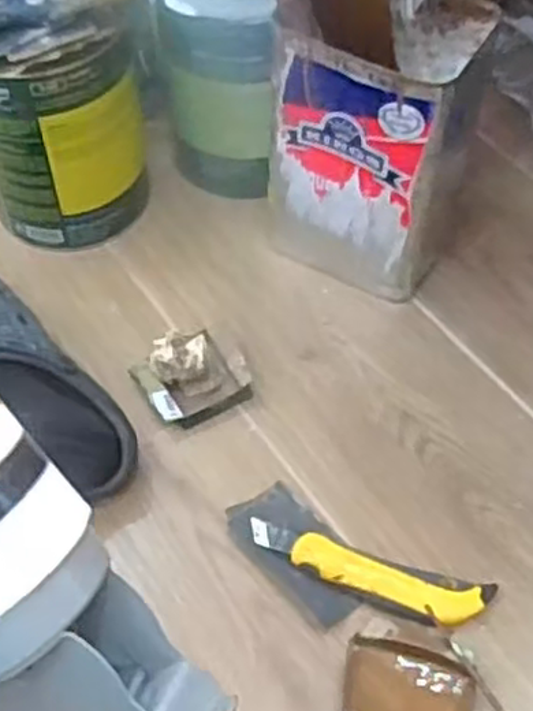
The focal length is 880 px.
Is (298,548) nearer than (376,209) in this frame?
Yes

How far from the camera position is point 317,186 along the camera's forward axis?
0.784 metres

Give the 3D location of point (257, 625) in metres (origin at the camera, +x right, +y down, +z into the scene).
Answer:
(-0.007, 0.205, 0.658)

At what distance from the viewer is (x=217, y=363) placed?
30.61 inches

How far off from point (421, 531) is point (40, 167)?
0.458 m

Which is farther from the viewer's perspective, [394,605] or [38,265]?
[38,265]

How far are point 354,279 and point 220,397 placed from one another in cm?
18.3

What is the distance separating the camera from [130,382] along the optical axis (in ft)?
2.532

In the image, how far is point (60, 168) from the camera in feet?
2.645

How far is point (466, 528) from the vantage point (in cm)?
70.8

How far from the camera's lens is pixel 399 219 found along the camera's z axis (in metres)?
0.775

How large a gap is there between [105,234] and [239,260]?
14.5cm

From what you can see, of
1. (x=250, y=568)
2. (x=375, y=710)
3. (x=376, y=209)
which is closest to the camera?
(x=375, y=710)

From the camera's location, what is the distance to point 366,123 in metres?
0.712

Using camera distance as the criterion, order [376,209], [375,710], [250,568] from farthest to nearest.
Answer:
[376,209]
[250,568]
[375,710]

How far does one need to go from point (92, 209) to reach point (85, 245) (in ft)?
0.127

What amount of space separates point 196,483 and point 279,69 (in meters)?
0.336

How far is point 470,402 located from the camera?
2.571ft

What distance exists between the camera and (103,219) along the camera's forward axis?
890mm

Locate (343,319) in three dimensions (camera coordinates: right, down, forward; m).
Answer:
(0.070, -0.032, 0.824)

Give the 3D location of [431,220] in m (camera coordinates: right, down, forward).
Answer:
(0.140, -0.114, 0.788)

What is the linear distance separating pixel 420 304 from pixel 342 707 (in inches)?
15.16

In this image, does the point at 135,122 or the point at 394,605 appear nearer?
the point at 394,605
